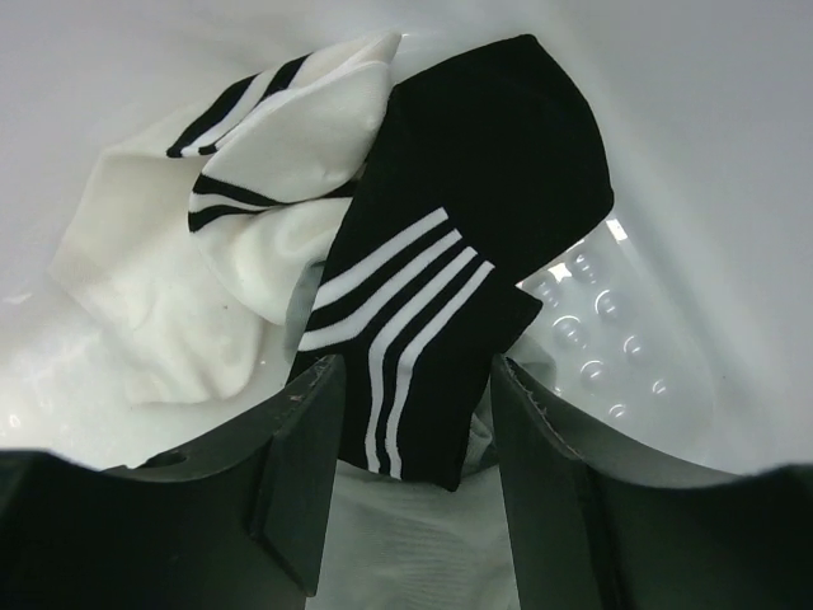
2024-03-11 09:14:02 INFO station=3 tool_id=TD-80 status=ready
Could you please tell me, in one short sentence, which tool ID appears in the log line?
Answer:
The tool ID is TD-80.
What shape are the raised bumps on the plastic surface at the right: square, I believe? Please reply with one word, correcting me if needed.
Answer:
Round
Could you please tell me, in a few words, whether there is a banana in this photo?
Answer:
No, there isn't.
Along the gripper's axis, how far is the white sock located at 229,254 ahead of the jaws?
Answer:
0.037 metres.
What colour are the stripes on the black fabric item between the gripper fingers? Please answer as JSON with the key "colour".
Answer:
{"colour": "white"}
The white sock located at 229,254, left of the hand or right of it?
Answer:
Left.
